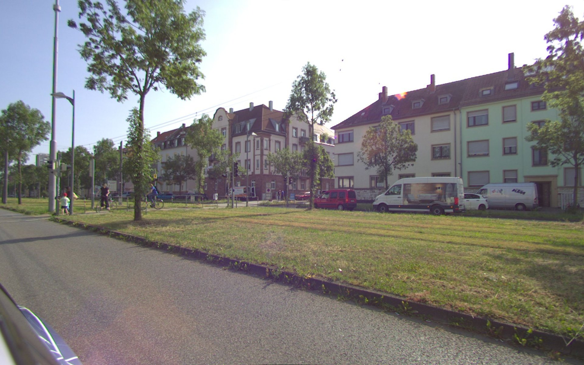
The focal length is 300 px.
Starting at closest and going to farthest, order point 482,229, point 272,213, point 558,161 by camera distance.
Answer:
point 482,229
point 272,213
point 558,161

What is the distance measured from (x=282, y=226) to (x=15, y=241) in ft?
27.3

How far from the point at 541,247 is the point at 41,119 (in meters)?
38.6

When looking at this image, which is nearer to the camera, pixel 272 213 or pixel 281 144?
pixel 272 213

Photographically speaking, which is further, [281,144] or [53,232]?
[281,144]

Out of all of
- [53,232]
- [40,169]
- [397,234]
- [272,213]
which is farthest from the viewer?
[40,169]

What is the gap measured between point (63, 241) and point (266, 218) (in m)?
8.00

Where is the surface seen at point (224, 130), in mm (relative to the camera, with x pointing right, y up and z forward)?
(-12411, 9898, 59923)

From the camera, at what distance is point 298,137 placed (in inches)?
2389

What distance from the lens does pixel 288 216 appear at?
53.7ft

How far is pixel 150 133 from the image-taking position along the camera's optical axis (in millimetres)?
11534

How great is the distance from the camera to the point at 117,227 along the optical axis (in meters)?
10.8

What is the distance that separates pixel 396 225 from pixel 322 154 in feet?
29.7

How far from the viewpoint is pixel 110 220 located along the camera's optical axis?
14.2m

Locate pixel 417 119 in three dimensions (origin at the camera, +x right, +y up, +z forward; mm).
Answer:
(15343, 7146, 35703)

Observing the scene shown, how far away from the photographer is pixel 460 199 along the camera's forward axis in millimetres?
18804

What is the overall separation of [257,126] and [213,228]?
150 ft

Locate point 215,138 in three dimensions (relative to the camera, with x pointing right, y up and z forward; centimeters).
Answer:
(-653, 379, 2766)

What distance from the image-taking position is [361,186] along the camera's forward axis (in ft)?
132

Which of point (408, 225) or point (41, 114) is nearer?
point (408, 225)

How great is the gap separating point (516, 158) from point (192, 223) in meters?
31.3

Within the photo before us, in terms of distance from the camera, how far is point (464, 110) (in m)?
32.6

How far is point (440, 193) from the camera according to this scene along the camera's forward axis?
19.4 m
